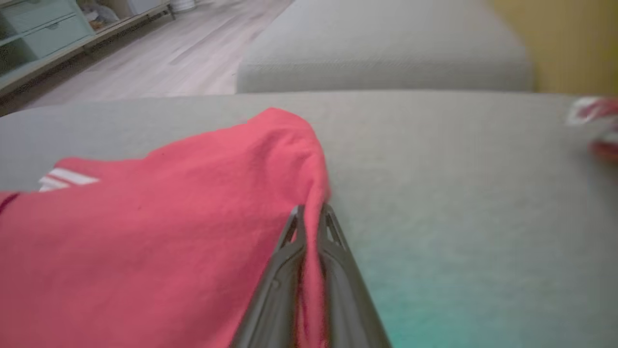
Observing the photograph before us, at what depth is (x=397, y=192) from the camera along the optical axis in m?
0.147

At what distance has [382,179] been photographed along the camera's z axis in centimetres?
15.5

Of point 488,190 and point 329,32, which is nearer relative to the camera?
point 488,190

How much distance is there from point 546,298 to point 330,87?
409mm

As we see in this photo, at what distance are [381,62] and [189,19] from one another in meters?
2.706

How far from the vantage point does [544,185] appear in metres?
0.141

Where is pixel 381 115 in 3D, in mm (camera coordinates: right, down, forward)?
(63, -68, 210)

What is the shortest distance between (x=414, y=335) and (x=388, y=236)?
1.85 inches

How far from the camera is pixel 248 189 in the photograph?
0.423ft

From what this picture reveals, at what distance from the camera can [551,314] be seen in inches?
3.83

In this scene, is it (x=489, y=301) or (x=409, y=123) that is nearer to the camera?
(x=489, y=301)

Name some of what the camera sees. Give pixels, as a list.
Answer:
- red cloth [145, 227]

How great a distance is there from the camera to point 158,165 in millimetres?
167

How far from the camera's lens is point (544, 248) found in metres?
0.116

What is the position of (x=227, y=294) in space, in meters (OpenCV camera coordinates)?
(-0.035, 0.044, 0.102)

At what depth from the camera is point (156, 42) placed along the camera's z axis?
188.9 centimetres

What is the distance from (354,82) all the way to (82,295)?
43.3cm

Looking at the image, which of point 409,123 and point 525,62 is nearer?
point 409,123
